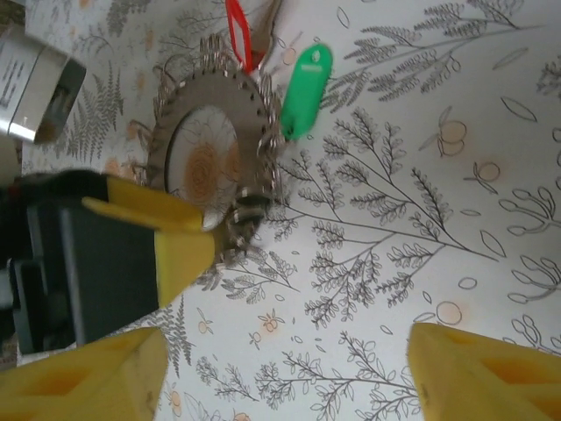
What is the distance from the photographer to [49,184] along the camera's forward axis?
167 millimetres

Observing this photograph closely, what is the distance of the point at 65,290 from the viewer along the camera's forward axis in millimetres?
136

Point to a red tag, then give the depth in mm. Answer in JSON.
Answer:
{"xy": [237, 36], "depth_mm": 198}

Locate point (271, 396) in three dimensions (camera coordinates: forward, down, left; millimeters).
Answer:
(189, 103, 7)

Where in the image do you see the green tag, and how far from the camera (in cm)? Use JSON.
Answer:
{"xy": [307, 79], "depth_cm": 17.3}

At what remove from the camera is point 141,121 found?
296mm

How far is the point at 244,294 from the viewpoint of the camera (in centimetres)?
20.5

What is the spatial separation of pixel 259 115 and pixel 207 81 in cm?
6.1

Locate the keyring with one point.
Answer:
[259, 105]

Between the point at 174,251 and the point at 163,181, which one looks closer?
the point at 174,251

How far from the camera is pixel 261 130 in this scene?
19.8 cm

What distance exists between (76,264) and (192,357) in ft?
0.45

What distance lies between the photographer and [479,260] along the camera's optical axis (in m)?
0.12

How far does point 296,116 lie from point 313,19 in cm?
5.1

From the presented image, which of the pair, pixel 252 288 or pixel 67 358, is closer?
pixel 67 358

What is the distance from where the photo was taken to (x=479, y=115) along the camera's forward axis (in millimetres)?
125

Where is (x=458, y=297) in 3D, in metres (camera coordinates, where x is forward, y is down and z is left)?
(0.128, 0.033, -0.066)

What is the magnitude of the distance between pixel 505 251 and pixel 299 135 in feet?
0.35

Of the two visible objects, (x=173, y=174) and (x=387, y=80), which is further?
(x=173, y=174)

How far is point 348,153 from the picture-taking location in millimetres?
162
